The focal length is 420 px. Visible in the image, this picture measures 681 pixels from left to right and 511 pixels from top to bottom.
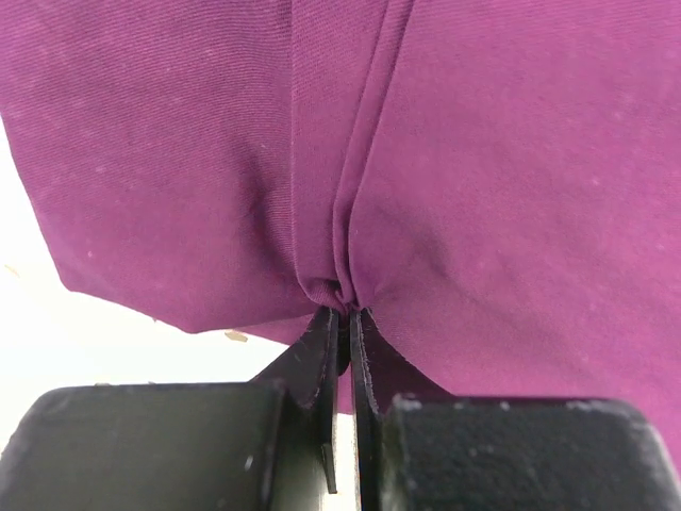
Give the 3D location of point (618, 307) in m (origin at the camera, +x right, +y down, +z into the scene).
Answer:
(0.088, 0.015, 0.136)

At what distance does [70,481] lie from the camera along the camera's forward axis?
1.15 inches

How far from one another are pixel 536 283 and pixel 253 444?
0.122 metres

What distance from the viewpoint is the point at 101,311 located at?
0.572 ft

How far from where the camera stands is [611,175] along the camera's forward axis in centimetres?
11.0

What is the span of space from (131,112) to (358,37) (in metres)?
0.063

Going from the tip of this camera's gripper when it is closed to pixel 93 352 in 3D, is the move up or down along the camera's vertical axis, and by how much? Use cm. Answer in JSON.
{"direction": "down", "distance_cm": 2.3}

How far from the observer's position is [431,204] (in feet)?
0.388

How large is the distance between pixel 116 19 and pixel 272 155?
0.154ft

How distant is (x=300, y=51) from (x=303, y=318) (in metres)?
0.093

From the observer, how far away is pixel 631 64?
0.303 ft

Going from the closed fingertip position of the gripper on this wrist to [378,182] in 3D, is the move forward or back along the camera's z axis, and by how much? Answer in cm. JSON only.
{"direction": "back", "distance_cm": 3.4}

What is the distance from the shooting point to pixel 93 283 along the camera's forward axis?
147 millimetres

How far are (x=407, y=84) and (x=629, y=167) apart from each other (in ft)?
0.207

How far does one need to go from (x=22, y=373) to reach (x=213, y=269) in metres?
0.140

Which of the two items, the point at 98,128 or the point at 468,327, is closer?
the point at 98,128

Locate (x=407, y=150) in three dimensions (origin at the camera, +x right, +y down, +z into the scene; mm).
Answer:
(15, -29, 110)

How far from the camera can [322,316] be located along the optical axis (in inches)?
4.86

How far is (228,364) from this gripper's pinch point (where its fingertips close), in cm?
6.8

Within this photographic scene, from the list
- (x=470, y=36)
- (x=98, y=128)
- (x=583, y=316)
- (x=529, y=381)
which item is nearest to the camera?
(x=470, y=36)

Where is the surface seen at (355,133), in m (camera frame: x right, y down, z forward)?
(0.002, -0.033, 0.107)

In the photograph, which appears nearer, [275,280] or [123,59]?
[123,59]

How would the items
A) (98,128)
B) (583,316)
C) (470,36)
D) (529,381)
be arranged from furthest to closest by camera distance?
1. (529,381)
2. (583,316)
3. (98,128)
4. (470,36)

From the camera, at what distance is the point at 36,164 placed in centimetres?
12.0

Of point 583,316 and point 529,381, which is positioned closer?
point 583,316

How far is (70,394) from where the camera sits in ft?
0.110

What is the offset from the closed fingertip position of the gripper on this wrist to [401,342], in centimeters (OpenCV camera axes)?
(2.0, 1.1, 0.3)
